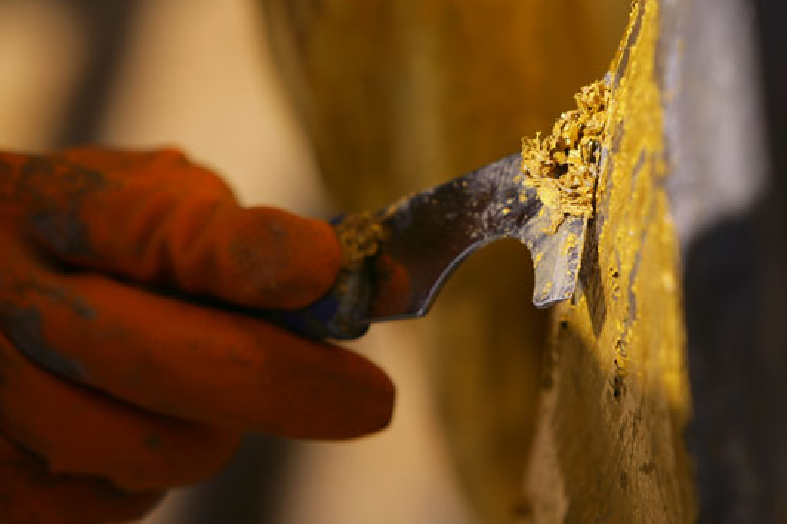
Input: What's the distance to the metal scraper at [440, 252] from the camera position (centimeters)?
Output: The camera is 27.5 centimeters from the metal scraper at [440, 252].
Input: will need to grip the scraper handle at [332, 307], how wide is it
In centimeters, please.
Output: About 2.8 centimeters.
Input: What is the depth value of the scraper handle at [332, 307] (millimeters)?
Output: Roughly 289 millimeters from the viewpoint.
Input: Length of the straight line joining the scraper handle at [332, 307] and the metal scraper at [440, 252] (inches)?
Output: Looks like 1.3 inches.
